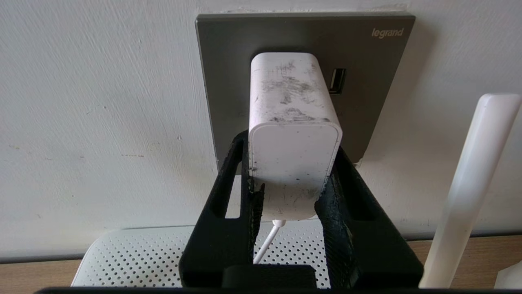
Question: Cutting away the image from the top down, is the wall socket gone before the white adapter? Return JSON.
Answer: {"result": "yes"}

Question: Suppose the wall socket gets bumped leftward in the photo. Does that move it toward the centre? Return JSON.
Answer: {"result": "yes"}

